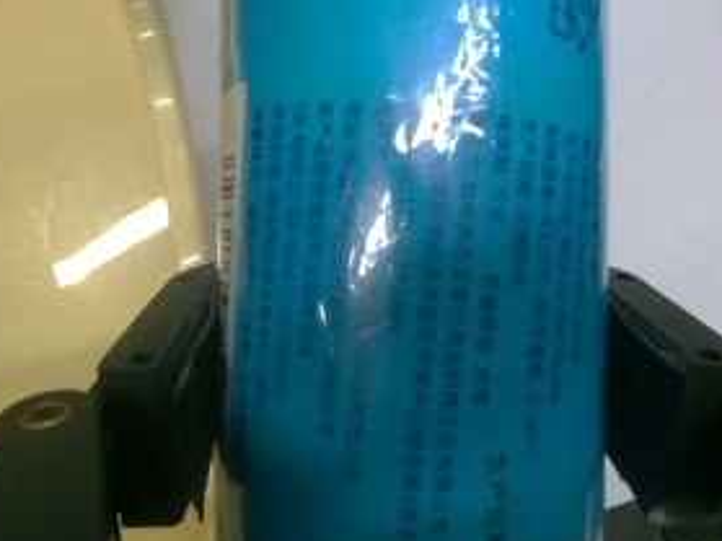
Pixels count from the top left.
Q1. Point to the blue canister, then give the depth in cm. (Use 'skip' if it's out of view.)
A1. [417, 265], 6.6 centimetres

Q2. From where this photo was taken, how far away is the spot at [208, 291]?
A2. 9.0 centimetres, roughly.

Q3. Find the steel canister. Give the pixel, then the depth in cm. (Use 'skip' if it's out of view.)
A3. skip

